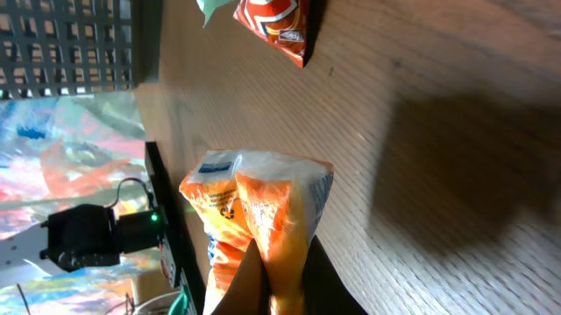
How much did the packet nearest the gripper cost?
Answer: I can't tell its price from the photo.
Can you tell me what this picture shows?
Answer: A dark gripper reaches toward a shiny orange and white packet on a brown tabletop, with another packet, a dark basket-like object and some colourful clutter further off.
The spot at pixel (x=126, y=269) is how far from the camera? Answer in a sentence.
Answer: It's roughly 142.2 centimeters from the lens.
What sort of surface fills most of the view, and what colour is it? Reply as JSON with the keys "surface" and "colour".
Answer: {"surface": "tabletop", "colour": "brown"}
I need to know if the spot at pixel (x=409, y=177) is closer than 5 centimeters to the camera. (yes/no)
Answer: No
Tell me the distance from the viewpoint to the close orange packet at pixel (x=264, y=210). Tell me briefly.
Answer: About 7.4 centimeters.
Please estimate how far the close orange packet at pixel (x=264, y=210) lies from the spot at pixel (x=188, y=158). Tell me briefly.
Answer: About 33.5 centimeters, straight-line.
